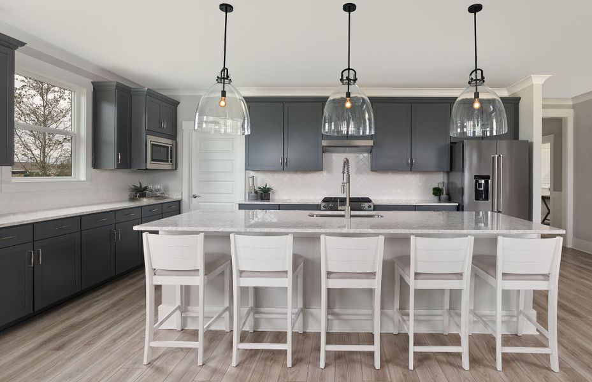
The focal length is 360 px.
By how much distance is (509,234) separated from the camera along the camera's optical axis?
2.62 meters

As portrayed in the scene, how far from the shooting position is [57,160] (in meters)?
4.13

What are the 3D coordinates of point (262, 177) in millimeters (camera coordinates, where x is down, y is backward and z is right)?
(-207, -5637, -535)

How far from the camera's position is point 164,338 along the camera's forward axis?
2.71 metres

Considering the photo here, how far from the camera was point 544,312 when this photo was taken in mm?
3254

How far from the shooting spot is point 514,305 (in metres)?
2.82

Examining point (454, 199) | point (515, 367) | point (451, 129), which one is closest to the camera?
point (515, 367)

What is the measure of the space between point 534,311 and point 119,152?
478 centimetres

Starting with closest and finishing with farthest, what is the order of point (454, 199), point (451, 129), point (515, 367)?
point (515, 367), point (451, 129), point (454, 199)

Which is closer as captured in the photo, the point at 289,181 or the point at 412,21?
the point at 412,21

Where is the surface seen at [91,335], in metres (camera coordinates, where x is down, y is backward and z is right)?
(1.13, -2.78, -1.60)

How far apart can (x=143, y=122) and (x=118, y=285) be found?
2.17 m

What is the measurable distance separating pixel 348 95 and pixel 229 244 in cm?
148

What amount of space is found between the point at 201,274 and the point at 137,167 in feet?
10.4

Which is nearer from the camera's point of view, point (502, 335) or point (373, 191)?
point (502, 335)

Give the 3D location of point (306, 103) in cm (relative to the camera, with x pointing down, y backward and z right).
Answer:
(-129, -523, 15)

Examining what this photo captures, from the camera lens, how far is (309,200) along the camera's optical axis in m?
5.34

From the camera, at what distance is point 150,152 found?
496cm

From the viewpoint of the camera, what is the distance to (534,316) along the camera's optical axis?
2.80 m

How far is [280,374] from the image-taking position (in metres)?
2.23

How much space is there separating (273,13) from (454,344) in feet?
9.74

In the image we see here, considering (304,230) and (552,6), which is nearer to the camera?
(304,230)

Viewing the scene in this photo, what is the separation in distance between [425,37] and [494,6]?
0.71 meters
